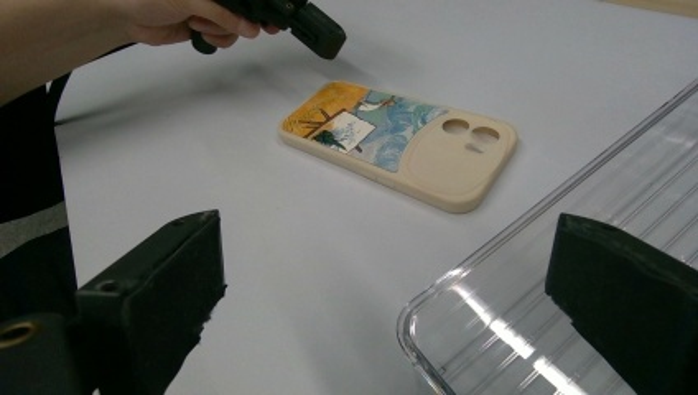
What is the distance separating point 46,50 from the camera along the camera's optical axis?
0.30 meters

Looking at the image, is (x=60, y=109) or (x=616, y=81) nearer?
(x=616, y=81)

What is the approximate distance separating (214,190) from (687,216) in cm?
28.3

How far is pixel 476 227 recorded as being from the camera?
7.84 inches

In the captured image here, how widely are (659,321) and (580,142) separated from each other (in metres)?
0.19

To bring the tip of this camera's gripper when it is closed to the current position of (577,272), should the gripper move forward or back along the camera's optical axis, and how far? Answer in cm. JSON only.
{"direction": "back", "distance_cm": 3.4}

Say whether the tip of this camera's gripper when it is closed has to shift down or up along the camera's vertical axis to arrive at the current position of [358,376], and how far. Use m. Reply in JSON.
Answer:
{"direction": "down", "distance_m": 0.075}

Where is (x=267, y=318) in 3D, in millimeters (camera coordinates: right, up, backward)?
(-43, -65, -191)

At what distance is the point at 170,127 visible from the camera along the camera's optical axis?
33.5 cm

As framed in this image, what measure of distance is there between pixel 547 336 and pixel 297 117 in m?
0.22

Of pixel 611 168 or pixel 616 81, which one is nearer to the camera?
pixel 611 168

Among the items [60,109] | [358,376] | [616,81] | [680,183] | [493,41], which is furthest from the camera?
[60,109]

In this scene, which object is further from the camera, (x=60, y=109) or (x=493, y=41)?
(x=60, y=109)

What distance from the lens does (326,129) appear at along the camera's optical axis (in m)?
0.27

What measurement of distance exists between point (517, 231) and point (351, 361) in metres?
0.11

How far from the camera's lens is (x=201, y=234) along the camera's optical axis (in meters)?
0.07

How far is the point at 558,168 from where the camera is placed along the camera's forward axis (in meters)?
0.21

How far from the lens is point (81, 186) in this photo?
305mm

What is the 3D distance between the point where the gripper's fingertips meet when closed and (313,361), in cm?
9.7

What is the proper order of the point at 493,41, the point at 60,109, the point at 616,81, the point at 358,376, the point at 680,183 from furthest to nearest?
the point at 60,109 > the point at 493,41 > the point at 616,81 > the point at 680,183 > the point at 358,376

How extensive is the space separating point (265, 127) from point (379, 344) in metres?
0.20

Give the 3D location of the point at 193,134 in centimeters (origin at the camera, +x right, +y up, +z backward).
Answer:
(-13.9, 5.7, -32.0)

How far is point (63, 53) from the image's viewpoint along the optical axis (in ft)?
1.03

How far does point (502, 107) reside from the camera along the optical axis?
0.842 feet

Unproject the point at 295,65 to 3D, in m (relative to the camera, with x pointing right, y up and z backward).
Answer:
(-0.053, 0.134, -0.361)

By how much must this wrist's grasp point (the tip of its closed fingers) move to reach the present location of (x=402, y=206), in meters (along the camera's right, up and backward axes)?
(0.024, 0.001, -0.107)

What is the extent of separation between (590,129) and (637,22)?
141mm
